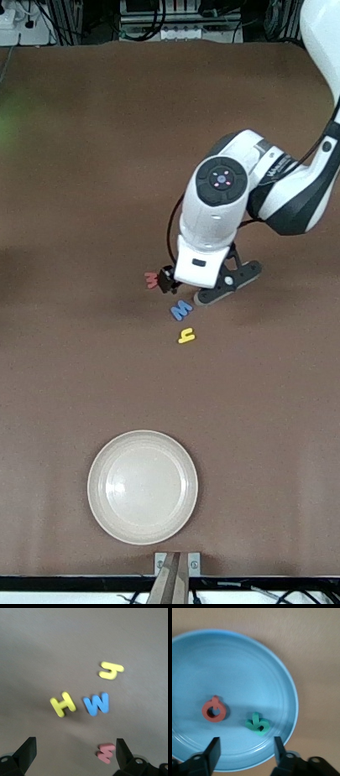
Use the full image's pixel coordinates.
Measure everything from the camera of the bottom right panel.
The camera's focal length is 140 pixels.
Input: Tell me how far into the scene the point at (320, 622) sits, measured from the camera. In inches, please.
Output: Approximately 6.3 in
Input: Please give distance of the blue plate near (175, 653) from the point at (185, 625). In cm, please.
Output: Approximately 3.5 cm
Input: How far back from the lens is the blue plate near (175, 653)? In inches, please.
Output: Approximately 6.0 in
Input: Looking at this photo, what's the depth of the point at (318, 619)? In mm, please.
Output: Approximately 158 mm
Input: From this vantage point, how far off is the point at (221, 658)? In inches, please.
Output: Approximately 6.4 in
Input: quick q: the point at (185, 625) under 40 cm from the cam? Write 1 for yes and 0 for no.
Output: 1
